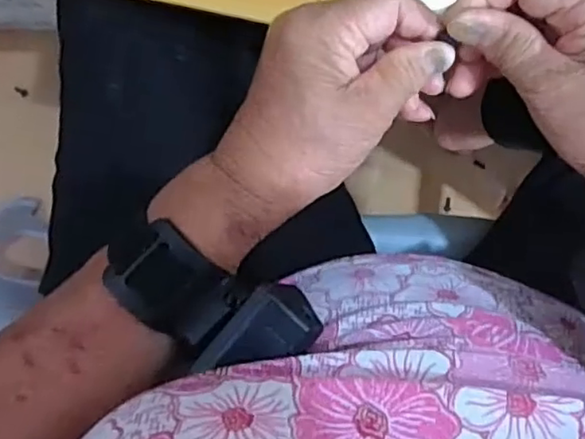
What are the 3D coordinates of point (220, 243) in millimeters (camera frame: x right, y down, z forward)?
(-29, 9, 272)

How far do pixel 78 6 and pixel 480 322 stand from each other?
11.55 inches

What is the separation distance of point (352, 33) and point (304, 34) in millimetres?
21

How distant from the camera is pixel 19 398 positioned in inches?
10.50

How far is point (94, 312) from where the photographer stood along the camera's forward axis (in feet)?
0.898

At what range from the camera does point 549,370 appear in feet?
0.882

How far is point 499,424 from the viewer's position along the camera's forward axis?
0.231m

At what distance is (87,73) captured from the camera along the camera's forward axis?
0.386 metres

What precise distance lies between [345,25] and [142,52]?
5.74 inches

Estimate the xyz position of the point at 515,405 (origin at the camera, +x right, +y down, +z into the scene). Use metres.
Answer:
(0.086, 0.070, 0.233)

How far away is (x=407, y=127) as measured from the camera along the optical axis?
81.8 cm

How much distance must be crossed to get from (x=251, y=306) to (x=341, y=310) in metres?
0.052

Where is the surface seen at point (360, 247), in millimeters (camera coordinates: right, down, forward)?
(52, 19, 453)

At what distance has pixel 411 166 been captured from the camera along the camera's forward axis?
829 millimetres

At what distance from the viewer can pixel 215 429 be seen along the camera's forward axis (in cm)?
21.8

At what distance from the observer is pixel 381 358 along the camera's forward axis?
0.877 ft

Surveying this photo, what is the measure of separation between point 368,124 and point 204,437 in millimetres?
138

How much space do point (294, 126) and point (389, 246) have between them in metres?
0.224
